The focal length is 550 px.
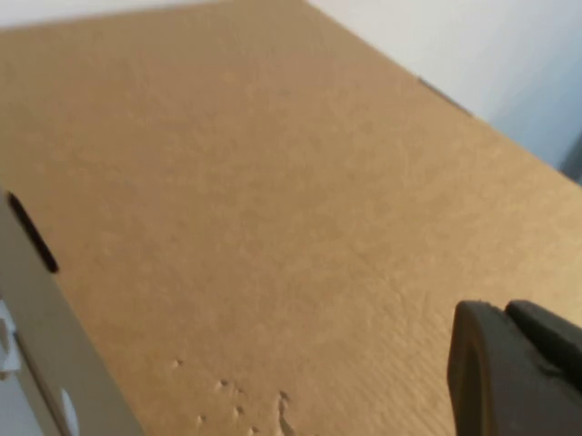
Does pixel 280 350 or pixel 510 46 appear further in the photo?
pixel 510 46

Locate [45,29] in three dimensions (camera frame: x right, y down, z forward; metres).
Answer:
(-0.165, -0.130, 0.374)

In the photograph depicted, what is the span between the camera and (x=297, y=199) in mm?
281

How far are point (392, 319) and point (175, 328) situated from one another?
89mm

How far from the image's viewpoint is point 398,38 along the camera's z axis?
641 mm

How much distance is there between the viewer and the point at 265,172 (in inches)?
11.59

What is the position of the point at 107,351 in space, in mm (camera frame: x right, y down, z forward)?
(-68, 47, 205)

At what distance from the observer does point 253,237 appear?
0.843 feet

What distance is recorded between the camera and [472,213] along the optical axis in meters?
0.292

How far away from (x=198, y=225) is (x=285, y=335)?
0.071 m

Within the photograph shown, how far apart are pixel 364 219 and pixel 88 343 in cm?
14.0

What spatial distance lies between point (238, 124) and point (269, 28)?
133mm

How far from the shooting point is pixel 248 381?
0.667ft

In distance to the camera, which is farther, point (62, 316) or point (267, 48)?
point (267, 48)

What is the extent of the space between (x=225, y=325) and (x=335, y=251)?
6.6 centimetres

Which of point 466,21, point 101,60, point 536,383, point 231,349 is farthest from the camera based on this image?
point 466,21

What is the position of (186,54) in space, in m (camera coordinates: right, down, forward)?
(-0.071, -0.114, 0.374)

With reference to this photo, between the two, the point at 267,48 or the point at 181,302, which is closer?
the point at 181,302

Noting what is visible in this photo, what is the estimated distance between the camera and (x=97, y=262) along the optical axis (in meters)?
0.234

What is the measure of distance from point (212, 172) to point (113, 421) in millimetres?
138

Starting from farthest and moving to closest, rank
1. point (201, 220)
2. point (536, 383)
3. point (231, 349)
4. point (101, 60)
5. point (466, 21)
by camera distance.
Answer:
1. point (466, 21)
2. point (101, 60)
3. point (201, 220)
4. point (231, 349)
5. point (536, 383)

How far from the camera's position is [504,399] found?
0.079 metres

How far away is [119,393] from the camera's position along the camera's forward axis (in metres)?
0.195
